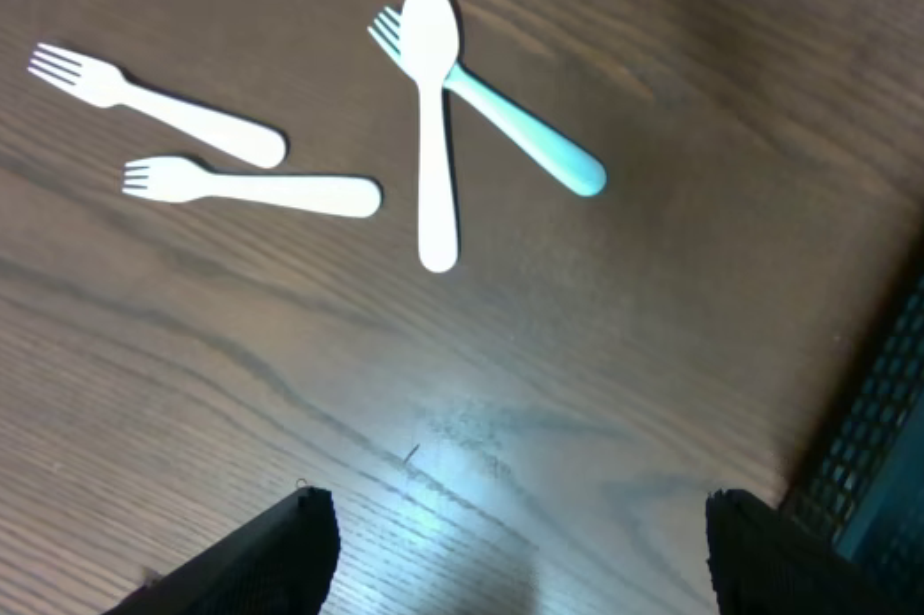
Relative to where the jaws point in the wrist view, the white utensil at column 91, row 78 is 0.050 meters up.
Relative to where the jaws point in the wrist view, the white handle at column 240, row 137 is 0.018 meters up.
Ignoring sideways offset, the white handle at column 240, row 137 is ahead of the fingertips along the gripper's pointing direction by 0.283 meters.
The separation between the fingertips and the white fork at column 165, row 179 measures 0.347 meters.
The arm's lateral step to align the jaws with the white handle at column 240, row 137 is 0.164 meters to the left.
